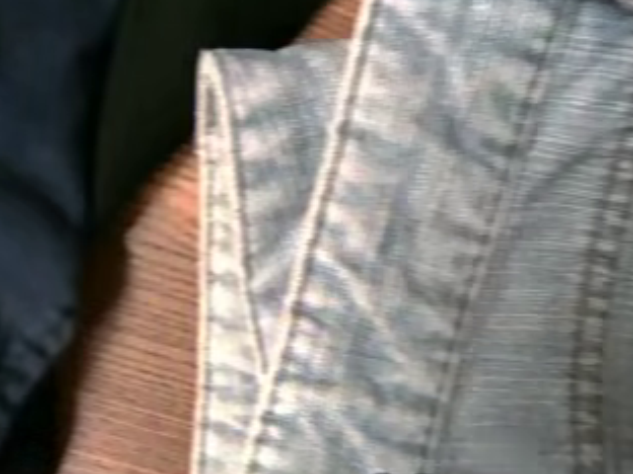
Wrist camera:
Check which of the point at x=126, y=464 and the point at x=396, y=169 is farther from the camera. the point at x=126, y=464
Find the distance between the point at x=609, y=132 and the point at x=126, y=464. around 14.2 centimeters
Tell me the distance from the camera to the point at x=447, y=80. around 14.1 centimeters
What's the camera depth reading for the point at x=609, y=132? around 14.6 centimeters
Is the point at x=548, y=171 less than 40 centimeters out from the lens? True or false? true
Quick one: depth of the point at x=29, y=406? around 15.8 centimeters
